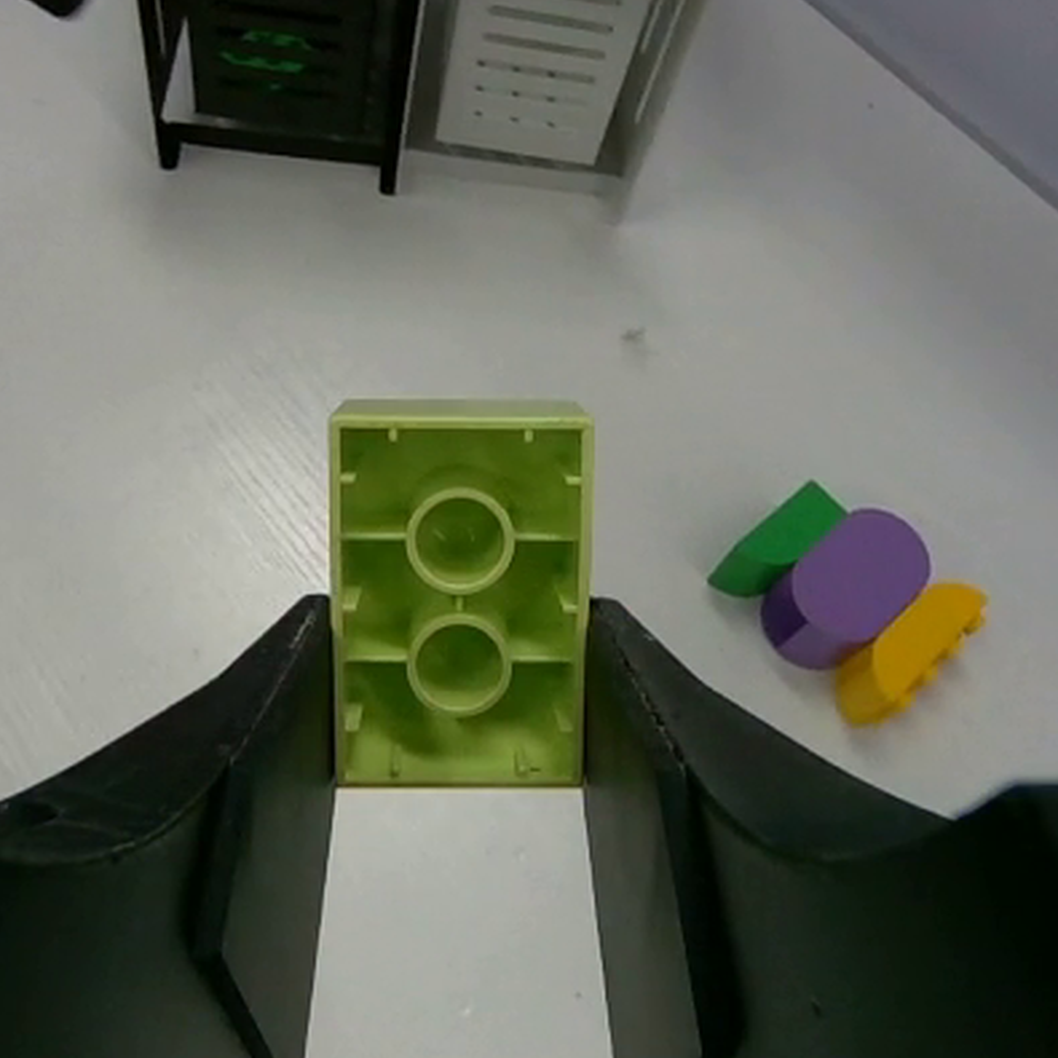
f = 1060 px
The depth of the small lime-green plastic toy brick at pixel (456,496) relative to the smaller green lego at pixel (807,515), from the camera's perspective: closer.
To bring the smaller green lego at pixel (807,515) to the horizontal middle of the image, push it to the left.
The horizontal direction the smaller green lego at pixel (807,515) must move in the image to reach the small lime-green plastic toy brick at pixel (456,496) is left.
